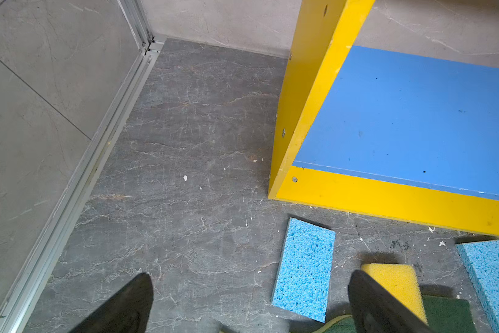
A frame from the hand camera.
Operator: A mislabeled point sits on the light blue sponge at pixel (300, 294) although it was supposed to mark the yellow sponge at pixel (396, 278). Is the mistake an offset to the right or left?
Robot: Left
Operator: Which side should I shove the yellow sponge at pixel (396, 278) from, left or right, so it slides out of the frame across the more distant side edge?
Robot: Right
